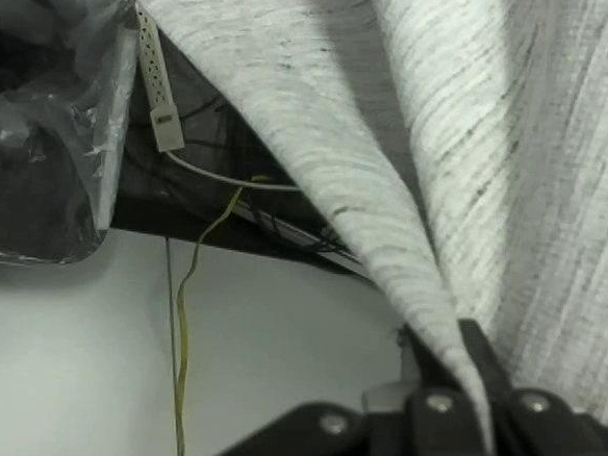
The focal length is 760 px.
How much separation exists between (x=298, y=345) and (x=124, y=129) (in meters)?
0.45

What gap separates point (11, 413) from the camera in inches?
37.25

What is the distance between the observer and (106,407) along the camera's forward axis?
1.00 m

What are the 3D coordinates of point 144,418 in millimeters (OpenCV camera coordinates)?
(-213, 253, 1000)

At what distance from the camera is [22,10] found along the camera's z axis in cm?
102.6

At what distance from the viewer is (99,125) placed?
1.05 meters

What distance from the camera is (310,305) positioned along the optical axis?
1.36m

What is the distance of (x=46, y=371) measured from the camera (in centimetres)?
103.6

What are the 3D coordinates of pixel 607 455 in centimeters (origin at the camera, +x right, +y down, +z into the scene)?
(4.2, 3.2, 10.5)

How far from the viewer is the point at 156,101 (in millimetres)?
1423

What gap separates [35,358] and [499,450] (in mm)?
1024

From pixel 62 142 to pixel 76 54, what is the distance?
0.12 metres

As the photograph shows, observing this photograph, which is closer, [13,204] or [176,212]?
[13,204]

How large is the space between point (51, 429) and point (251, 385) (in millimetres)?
302

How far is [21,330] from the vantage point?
43.40 inches

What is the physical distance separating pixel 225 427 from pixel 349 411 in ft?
3.09

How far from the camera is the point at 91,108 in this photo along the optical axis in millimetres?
1058

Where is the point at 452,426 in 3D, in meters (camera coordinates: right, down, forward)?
(0.023, 0.032, 0.120)

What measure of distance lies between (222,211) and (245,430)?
596mm
